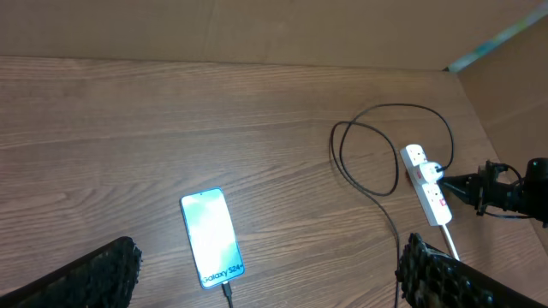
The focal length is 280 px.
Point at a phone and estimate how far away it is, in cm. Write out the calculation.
Pixel: (211, 236)
Edge pixels: (200, 193), (224, 281)
Size in pixels = sqrt((224 - 200)^2 + (281 - 193)^2) = 91 px
True size ≈ 15.5 cm
Depth = focal length * true size / size in pixels = 280 * 15.5 / 91 = 47.7 cm
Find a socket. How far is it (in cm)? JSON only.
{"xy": [413, 156], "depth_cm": 70.6}
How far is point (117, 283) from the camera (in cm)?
8.5
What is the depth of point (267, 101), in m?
0.637
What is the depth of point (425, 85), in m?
0.889
